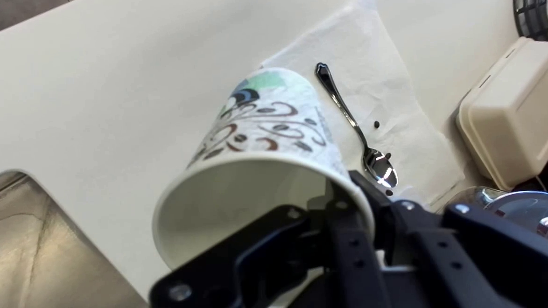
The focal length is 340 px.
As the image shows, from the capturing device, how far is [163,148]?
30.5 centimetres

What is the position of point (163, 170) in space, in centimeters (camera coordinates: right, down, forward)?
(-9.8, 1.5, 30.5)

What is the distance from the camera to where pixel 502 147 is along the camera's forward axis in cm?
45.1

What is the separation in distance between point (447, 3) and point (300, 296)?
21.00 inches

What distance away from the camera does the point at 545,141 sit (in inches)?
18.24

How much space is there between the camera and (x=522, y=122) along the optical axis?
0.440 m

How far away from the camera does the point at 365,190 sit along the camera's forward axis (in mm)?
148

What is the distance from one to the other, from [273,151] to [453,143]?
449mm

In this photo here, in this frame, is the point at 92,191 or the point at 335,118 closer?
the point at 92,191

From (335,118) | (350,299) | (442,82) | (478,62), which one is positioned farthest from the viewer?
(478,62)

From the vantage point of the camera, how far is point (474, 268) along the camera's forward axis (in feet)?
0.283

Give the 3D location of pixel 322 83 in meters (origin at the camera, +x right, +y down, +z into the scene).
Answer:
(0.054, -0.078, 0.381)

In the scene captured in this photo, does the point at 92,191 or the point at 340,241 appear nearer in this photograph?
the point at 340,241

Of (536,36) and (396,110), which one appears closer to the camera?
(396,110)

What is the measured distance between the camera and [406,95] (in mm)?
444

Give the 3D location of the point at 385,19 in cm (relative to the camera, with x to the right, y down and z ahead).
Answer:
(14.0, -17.0, 43.0)

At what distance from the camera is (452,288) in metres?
0.077

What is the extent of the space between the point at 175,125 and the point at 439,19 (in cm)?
40.0

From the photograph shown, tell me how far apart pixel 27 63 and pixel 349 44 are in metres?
0.313

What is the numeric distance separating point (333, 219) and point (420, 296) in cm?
3.7

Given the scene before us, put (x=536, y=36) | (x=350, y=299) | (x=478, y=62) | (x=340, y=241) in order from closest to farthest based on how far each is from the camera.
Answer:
(x=350, y=299)
(x=340, y=241)
(x=478, y=62)
(x=536, y=36)

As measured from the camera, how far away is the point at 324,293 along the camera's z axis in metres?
0.086

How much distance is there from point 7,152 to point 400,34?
1.421 feet
